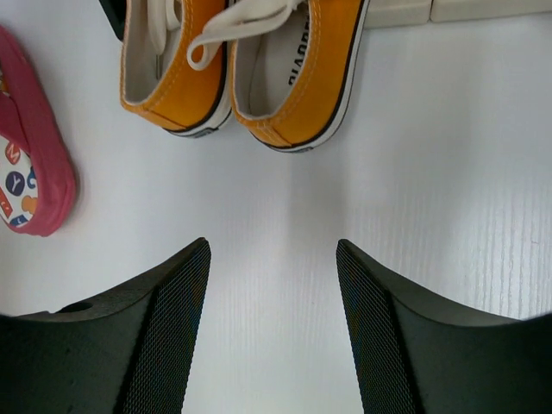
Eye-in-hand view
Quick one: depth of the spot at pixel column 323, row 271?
roughly 26.3 centimeters
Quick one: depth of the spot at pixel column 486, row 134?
roughly 22.2 centimeters
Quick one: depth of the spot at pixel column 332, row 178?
roughly 25.7 centimeters
